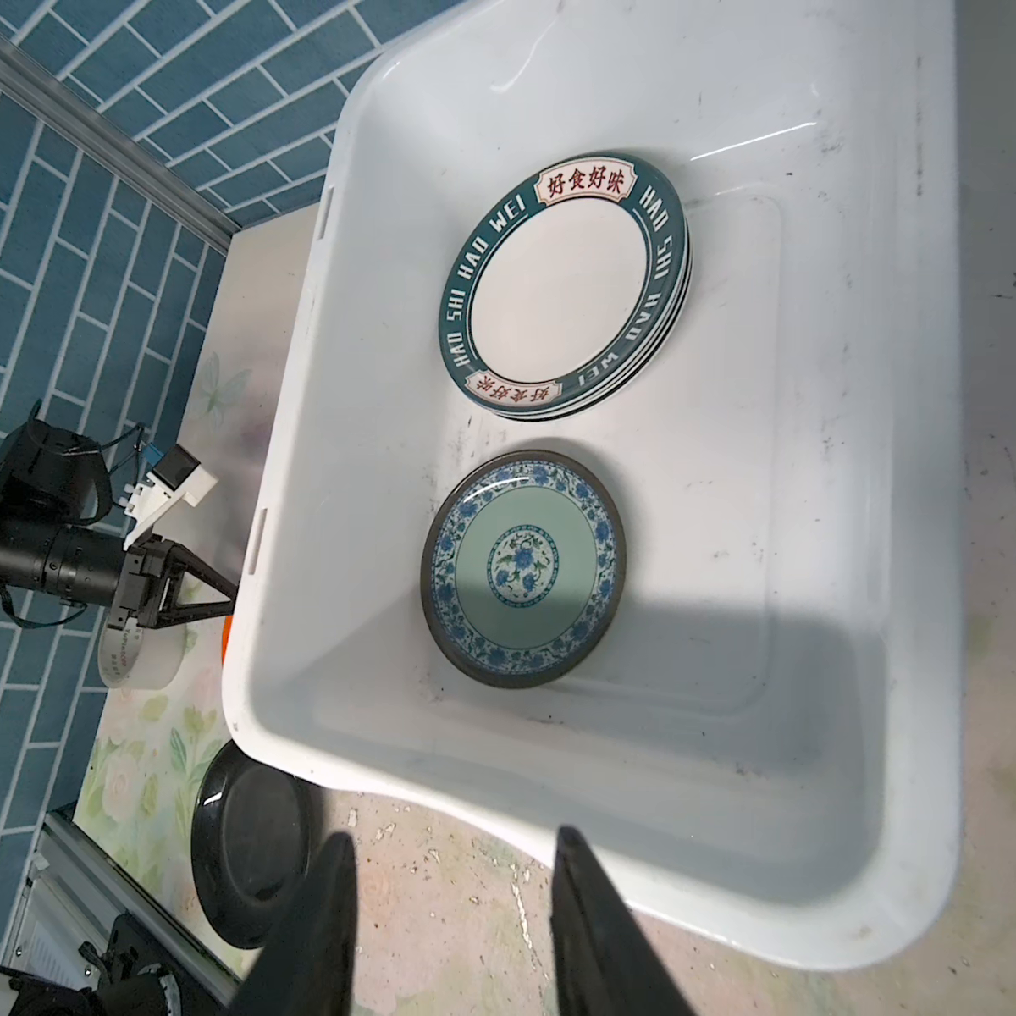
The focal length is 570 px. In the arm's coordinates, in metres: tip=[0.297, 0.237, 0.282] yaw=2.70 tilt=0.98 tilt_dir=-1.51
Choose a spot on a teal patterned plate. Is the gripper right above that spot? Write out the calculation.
Teal patterned plate: pixel (522, 577)
Going straight down, the gripper lands at: (729, 785)
Error right in the picture ≈ -0.109 m
Error up in the picture ≈ 0.121 m
Picture right, in the arm's axes = (cos(yaw), sin(yaw)) = (cos(2.70), sin(2.70)) = (-0.904, 0.427)
Picture up, in the arm's axes = (-sin(yaw), cos(yaw)) = (-0.427, -0.904)
Move = error right × picture right + error up × picture up = -0.109 × (-0.904, 0.427) + 0.121 × (-0.427, -0.904) = (0.047, -0.156) m
New position = tip + move = (0.297, 0.237) + (0.047, -0.156) = (0.344, 0.081) m
Length of the move = √(0.047² + (-0.156)²) = 0.163 m
Lined up (within 0.02 m)? 0.163 ≥ 0.02, so no
